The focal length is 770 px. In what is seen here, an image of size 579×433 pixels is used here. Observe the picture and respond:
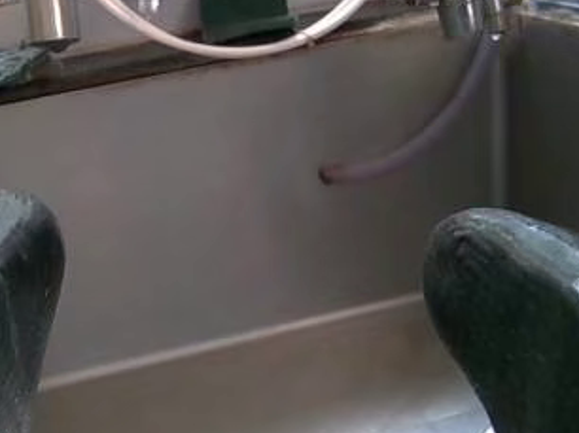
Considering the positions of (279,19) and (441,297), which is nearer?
(441,297)

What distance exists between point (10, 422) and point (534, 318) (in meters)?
0.05

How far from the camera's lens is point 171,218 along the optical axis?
53.6 centimetres

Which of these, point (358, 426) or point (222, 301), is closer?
point (358, 426)

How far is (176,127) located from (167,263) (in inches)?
4.05

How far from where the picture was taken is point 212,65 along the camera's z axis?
1.641 ft

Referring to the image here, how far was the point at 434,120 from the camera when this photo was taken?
22.27 inches

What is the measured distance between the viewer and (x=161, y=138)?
20.19 inches

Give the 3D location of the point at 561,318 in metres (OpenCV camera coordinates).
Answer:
(0.026, 0.010, 0.076)

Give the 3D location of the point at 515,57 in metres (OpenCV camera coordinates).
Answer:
(0.154, -0.110, 0.535)

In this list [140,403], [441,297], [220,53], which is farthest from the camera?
[140,403]

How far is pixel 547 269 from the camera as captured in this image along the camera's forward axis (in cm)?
8.0

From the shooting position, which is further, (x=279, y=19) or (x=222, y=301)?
(x=222, y=301)

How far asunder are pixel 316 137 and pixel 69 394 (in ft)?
0.86

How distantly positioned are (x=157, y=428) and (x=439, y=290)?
17.49 inches

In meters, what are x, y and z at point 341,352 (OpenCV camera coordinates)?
(0.037, 0.099, 0.568)

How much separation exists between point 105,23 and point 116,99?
52mm

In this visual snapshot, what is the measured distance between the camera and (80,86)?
1.570ft

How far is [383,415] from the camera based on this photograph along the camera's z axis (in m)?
0.51

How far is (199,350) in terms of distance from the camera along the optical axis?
1.903ft

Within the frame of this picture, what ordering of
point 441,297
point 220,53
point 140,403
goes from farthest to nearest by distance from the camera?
point 140,403 > point 220,53 > point 441,297

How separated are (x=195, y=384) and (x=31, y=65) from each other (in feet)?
0.83

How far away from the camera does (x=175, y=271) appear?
0.55 m
